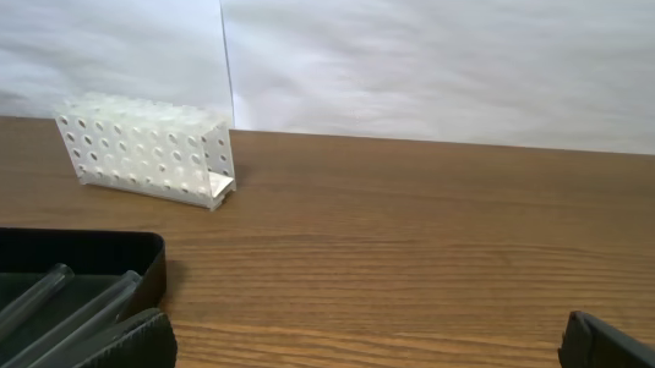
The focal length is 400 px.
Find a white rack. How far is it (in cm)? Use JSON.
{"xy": [146, 147], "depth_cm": 44.4}
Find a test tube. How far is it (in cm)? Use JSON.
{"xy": [14, 314], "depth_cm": 30.1}
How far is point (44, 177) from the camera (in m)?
0.479
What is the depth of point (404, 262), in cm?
38.4
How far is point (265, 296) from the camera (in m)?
0.336
